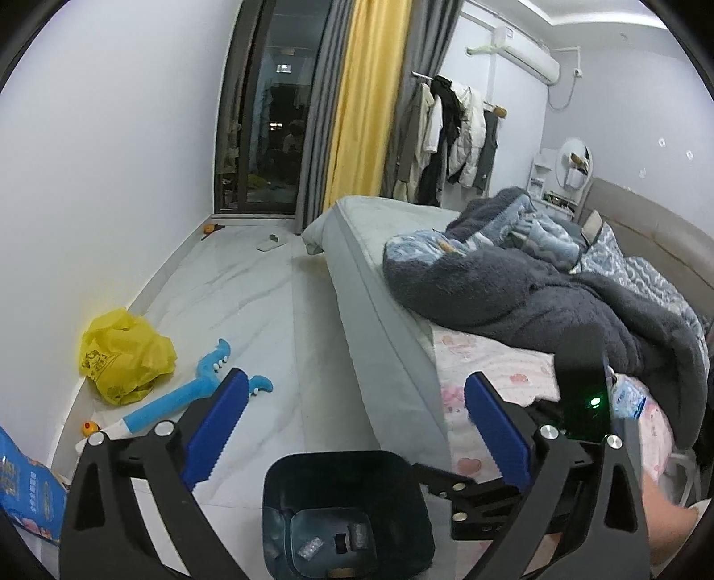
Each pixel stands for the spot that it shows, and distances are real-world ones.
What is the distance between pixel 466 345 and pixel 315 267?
1.25 meters

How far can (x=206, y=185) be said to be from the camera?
1741 millimetres

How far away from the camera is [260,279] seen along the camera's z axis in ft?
4.38

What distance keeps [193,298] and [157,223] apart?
431mm

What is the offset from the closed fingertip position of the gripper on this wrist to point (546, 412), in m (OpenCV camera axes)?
(0.163, 0.064, 0.046)

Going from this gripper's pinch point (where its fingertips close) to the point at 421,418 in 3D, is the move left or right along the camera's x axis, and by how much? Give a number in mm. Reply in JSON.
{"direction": "right", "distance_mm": 93}

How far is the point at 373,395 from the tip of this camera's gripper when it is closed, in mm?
420

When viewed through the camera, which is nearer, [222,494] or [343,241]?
[222,494]

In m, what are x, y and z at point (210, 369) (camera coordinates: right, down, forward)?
(-0.451, 0.229, 0.751)

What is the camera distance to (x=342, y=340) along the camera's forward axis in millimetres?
1029

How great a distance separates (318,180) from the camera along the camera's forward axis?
1816 millimetres

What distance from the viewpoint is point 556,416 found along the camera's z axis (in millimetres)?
163

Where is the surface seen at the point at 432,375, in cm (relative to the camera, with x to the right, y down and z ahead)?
(10.7, 11.0, 36.0)

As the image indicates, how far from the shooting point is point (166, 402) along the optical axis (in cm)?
57.9

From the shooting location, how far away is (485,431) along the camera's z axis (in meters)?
0.09

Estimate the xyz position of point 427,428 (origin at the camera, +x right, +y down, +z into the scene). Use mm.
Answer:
(98, 180, 336)

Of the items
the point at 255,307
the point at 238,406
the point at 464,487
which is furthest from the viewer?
the point at 255,307

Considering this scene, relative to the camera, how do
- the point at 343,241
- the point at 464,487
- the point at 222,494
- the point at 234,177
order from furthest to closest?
the point at 234,177, the point at 343,241, the point at 222,494, the point at 464,487

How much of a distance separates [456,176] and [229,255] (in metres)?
1.85

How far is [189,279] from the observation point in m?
1.24

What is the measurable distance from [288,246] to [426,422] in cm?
157.7

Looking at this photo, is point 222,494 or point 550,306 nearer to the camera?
point 550,306

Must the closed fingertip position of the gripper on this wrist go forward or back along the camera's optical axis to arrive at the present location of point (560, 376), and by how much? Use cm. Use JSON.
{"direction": "back", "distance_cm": 3.4}

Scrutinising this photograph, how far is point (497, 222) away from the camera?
0.62 meters

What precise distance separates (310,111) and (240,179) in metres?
0.83

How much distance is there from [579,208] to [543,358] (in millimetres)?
2121

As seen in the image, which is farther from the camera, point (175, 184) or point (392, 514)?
point (175, 184)
